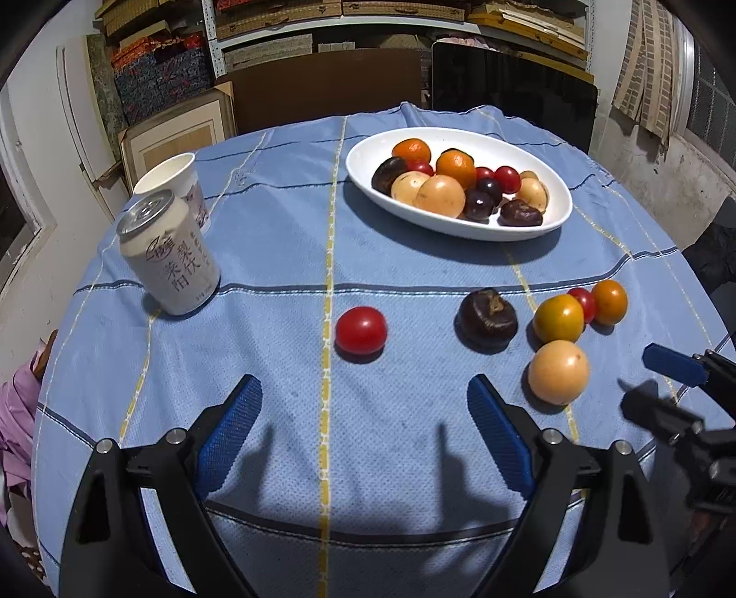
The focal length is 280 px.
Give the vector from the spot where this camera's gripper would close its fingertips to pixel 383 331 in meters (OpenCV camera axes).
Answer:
(0.012, -0.018, 0.036)

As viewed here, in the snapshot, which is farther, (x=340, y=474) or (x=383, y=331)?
(x=383, y=331)

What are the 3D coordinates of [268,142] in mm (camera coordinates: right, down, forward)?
(-174, -295, 437)

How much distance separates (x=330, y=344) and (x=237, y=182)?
29.1cm

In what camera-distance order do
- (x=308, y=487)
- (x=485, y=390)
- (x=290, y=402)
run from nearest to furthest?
(x=485, y=390) < (x=308, y=487) < (x=290, y=402)

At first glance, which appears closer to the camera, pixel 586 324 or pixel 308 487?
pixel 308 487

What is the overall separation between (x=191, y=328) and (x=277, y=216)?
0.470 feet

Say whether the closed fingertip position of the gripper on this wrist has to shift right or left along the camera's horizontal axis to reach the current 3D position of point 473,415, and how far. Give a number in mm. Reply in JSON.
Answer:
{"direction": "right", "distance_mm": 45}

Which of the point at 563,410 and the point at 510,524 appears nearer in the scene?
the point at 510,524

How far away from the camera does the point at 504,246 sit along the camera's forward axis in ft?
0.773

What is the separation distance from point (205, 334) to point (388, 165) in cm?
21.6

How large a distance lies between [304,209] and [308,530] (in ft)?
0.911

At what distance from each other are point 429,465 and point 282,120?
1.322 meters

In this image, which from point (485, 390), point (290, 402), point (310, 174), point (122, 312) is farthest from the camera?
point (310, 174)

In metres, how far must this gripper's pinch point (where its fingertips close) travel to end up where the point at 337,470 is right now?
0.058

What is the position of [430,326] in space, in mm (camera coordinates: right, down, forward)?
(45, 16, 188)

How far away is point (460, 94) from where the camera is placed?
2.289m

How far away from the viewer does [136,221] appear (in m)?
0.145

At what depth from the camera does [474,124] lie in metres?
0.448

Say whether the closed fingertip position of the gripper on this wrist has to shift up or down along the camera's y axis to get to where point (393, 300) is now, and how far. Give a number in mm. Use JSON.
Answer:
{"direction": "up", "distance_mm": 37}

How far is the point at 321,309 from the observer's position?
7.89 inches

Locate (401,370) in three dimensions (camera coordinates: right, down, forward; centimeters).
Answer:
(2.4, 4.1, 17.0)

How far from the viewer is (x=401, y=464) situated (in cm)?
13.5

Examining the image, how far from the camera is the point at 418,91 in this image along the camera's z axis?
3.239 feet

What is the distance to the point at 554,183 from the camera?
261 millimetres

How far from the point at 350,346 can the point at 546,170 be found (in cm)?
33.0

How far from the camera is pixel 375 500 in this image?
12.3 cm
